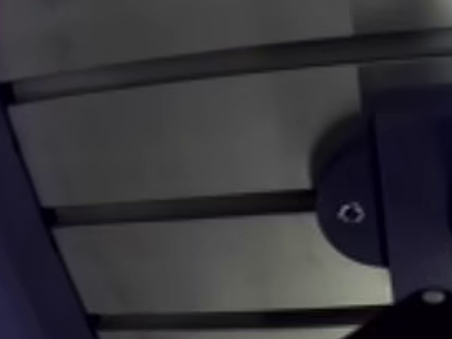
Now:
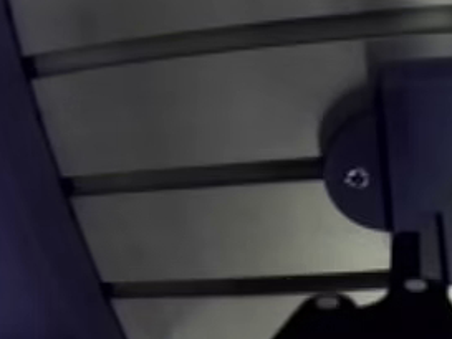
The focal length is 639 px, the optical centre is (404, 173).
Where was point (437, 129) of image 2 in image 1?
[436, 164]
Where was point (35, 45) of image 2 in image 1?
[11, 71]
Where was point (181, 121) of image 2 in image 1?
[164, 151]
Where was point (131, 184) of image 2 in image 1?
[115, 215]
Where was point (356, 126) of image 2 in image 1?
[349, 158]
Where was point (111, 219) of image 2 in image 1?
[95, 250]
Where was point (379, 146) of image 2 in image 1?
[374, 179]
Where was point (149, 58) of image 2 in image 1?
[130, 84]
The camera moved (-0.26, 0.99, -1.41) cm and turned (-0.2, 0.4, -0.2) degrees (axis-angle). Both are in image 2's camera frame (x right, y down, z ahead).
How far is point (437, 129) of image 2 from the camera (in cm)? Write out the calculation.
In image 1: (436, 164)
Lens distortion: small
Without the rotation = (436, 164) rotated by (0.2, -0.4, 0.2) degrees = (432, 162)
Parallax in y = 162 - 129 = 33 px
Pixels from centre = 162 - 173 = -11 px
Depth = (focal length × move down - pixels from centre × move ahead) / parallax = (639 × 0.99 - (-11) × (-1.41)) / 33 = (632.61 - 15.51) / 33 = 617.1 / 33 = 18.7 cm
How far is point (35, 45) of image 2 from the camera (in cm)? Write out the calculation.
In image 1: (11, 71)
Lens distortion: too large to triangulate
Depth ≈ 19.8 cm
